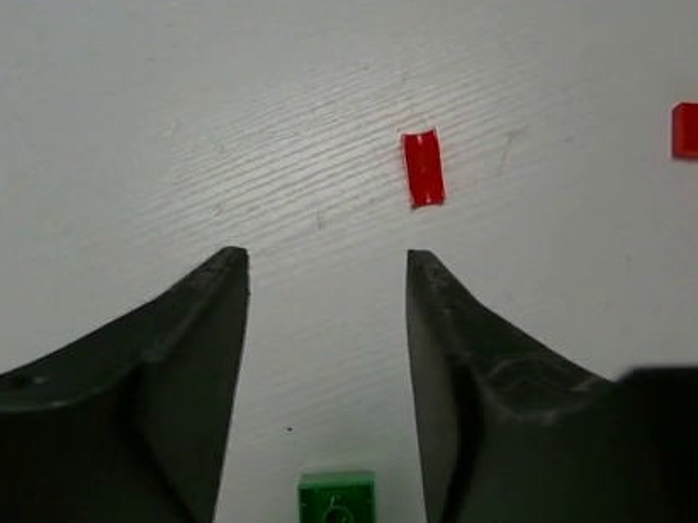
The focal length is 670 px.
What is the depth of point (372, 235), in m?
0.312
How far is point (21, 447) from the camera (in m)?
0.056
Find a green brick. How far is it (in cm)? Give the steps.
Position in the image: (337, 503)
Edges: (301, 520), (373, 516)
Size in pixels = √((373 − 301)² + (520 − 516)²) = 72 px
True size ≈ 3.0 cm
Distance from the camera = focal length × true size ÷ size in pixels = 670 × 3.0 ÷ 72 = 27.9 cm
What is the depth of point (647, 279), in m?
0.307
